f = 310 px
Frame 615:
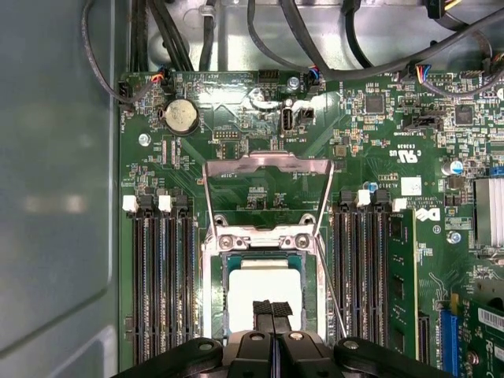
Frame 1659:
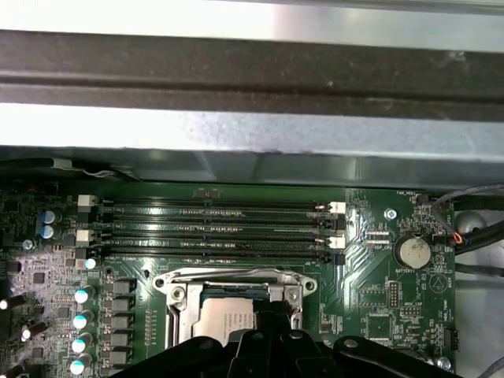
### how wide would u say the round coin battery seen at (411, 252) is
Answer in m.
Around 0.023m.

